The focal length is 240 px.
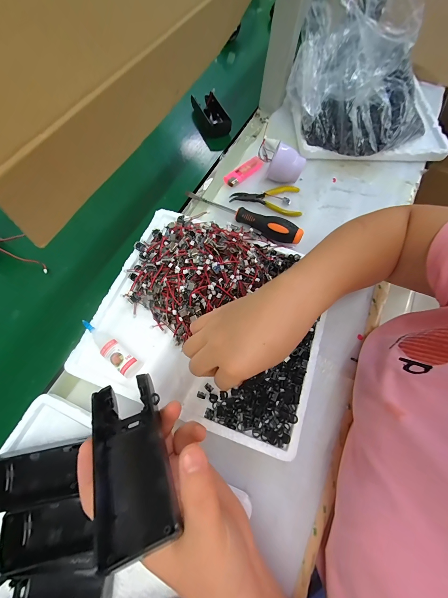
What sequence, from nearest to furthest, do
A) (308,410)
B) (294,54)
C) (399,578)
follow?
(399,578) < (308,410) < (294,54)

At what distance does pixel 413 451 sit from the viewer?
0.178m

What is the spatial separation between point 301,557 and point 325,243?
32.7 centimetres

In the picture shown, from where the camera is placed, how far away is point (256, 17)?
2.175 ft

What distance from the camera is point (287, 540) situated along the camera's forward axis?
0.249 meters

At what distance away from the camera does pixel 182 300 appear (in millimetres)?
290

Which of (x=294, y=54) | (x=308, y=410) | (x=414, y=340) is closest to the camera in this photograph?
(x=414, y=340)

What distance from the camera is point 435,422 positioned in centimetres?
17.7

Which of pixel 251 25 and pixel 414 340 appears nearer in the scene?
pixel 414 340

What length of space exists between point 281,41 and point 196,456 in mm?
588

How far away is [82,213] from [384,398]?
819 mm

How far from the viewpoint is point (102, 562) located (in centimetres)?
12.4

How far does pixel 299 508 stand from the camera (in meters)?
0.259

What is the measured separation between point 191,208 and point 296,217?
0.173 metres

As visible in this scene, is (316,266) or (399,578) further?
(316,266)

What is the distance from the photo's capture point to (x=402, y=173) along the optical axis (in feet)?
1.485

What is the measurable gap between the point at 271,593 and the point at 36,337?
2.315 ft

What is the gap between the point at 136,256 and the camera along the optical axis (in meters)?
0.338

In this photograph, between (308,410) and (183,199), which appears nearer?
(308,410)

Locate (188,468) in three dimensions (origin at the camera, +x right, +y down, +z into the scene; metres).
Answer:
(-0.021, 0.101, 0.146)

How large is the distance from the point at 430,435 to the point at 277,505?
17.3 centimetres

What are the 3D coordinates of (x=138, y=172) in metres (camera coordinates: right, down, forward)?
(-0.274, -0.403, 0.781)

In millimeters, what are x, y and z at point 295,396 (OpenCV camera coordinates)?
(83, 112, 282)
